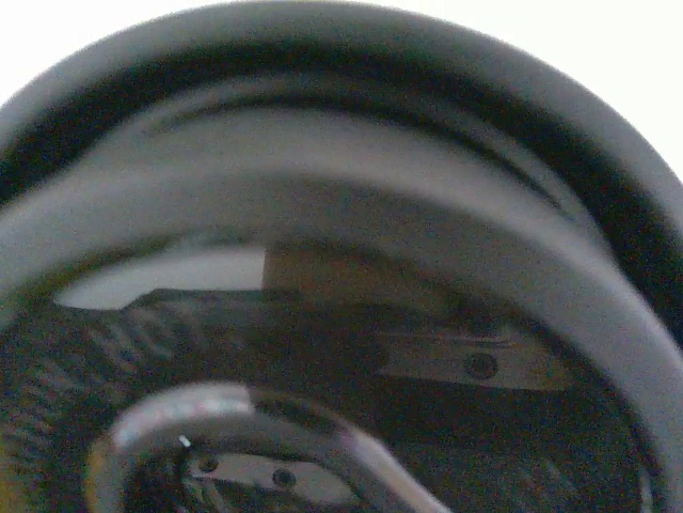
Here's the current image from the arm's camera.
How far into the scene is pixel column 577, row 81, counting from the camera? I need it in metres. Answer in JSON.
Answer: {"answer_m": 0.126}
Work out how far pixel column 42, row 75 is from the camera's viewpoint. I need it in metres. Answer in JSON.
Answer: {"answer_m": 0.138}
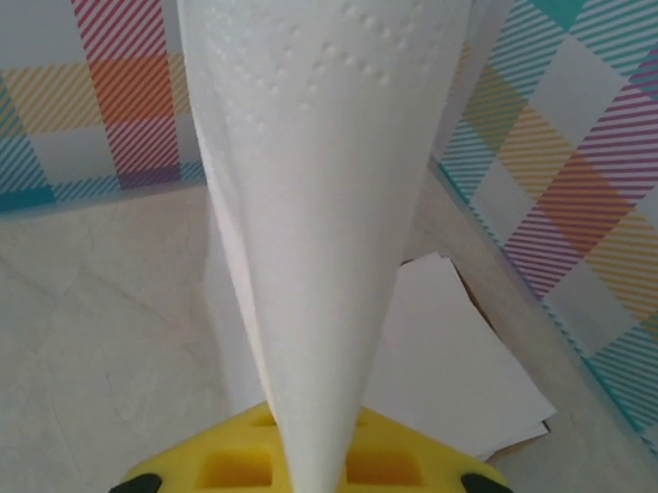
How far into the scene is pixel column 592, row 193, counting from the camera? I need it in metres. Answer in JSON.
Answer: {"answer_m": 0.524}
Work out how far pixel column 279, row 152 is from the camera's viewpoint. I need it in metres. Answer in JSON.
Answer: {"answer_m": 0.056}
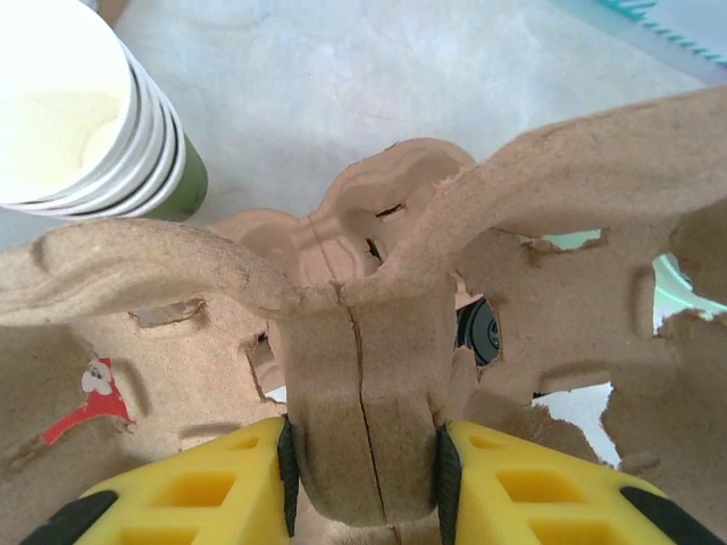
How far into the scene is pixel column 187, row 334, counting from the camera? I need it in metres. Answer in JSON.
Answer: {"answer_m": 0.113}
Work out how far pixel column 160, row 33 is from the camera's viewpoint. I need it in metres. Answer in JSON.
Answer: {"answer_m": 0.349}
